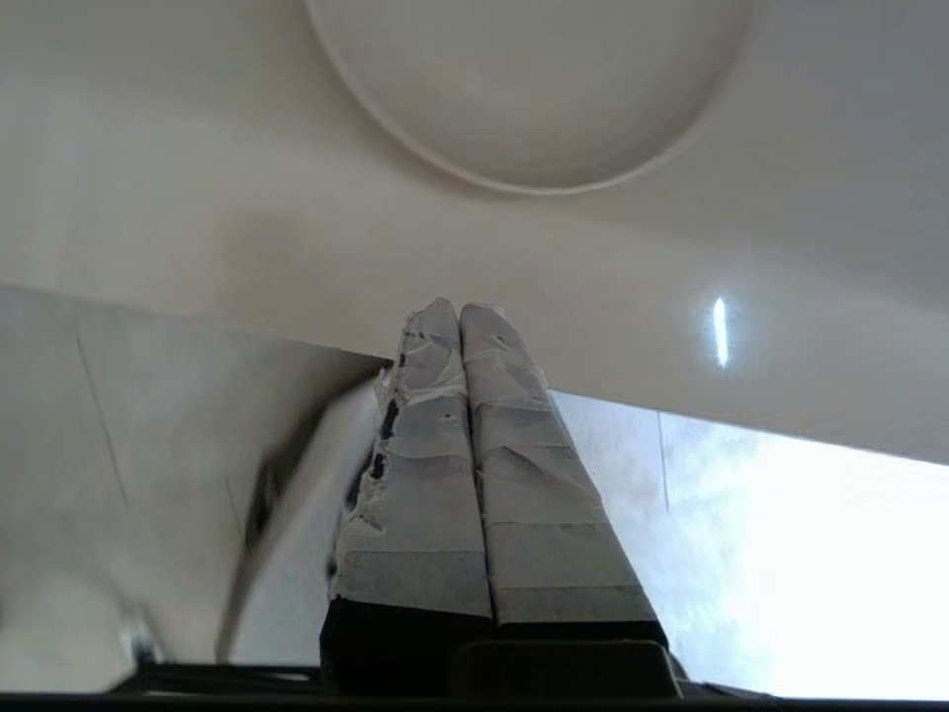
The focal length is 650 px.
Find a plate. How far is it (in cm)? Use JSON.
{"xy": [531, 88], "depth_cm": 28.9}
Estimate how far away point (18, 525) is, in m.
1.111
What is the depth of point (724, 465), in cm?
112.1
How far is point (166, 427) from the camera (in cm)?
113.6
